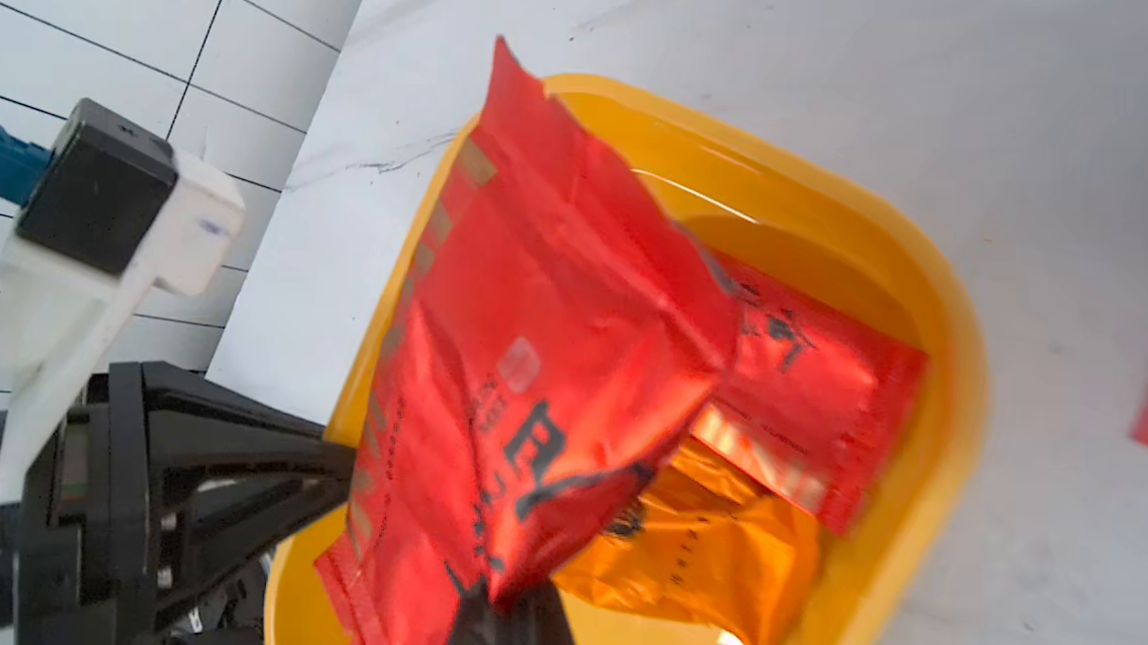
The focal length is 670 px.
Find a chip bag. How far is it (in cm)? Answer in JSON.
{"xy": [711, 551], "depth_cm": 23.2}
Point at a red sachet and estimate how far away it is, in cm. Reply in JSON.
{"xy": [805, 418], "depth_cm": 21.6}
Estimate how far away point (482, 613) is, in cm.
8.2
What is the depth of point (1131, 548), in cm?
19.6
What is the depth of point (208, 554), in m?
0.199
